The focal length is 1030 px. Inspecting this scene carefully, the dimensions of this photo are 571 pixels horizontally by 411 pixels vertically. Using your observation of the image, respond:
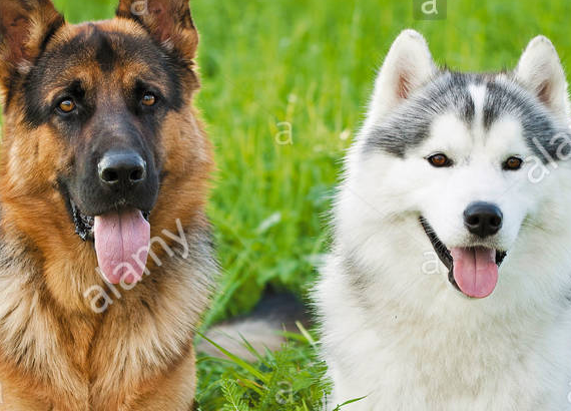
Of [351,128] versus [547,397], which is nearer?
[547,397]

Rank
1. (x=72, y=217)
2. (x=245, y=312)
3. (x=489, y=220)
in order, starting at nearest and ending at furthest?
(x=489, y=220) < (x=72, y=217) < (x=245, y=312)

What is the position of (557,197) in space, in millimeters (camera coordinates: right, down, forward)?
(869, -21, 3344)

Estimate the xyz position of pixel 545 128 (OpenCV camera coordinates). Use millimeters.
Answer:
(851, -247, 3449)

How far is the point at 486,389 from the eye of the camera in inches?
133

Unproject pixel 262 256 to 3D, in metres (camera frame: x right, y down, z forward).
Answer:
(-0.11, 0.25, 5.11)

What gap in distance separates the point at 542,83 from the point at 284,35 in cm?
365

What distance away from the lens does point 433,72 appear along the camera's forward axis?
3688 millimetres

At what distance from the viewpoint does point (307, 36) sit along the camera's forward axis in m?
7.06

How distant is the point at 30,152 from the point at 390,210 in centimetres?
127

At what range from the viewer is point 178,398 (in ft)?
12.4

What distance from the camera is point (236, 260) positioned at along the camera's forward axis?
5.16 meters

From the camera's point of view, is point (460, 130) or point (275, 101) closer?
point (460, 130)

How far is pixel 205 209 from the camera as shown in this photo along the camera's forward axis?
417 centimetres

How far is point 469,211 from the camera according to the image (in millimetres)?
3063

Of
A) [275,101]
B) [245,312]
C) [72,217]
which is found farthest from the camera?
[275,101]

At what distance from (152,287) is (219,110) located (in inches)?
95.7

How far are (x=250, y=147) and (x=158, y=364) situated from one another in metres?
2.16

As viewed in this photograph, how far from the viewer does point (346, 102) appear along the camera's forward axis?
5.94 metres

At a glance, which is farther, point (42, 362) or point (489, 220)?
point (42, 362)

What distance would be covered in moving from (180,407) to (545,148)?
158cm

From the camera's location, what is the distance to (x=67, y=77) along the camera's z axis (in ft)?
11.8

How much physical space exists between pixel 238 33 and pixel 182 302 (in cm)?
351
